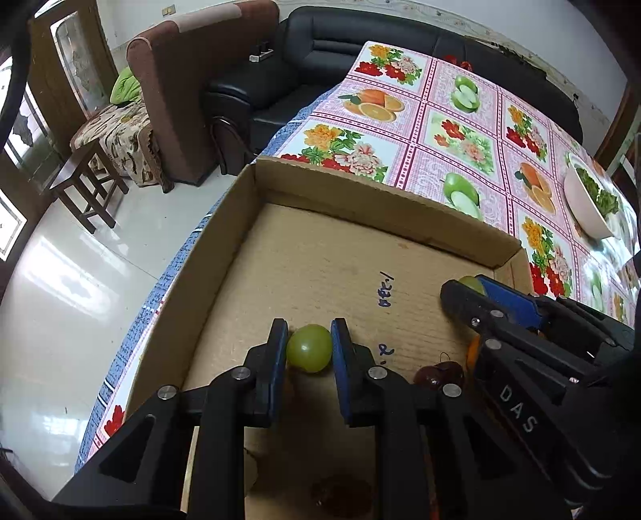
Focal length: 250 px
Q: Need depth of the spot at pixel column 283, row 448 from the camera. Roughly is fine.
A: 10 centimeters.
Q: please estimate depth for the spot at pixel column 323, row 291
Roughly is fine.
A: 15 centimeters.
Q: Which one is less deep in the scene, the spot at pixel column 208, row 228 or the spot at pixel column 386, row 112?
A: The spot at pixel column 208, row 228.
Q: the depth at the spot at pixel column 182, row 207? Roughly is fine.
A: 122 centimeters.
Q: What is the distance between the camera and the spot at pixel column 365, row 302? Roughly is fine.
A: 14 centimeters.
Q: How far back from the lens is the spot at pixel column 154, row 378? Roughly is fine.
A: 10 centimeters.
